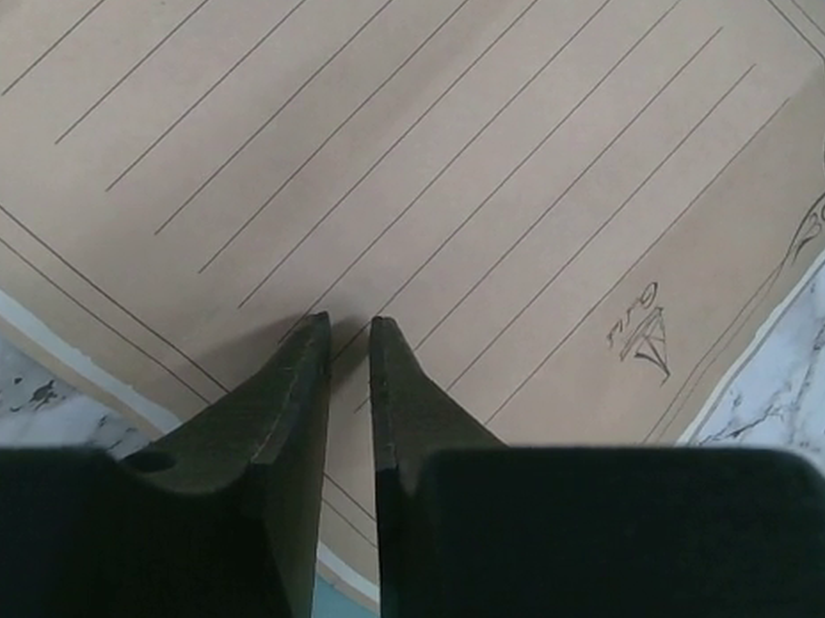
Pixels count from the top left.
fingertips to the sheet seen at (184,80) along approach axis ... 3 centimeters
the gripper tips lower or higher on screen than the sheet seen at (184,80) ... lower
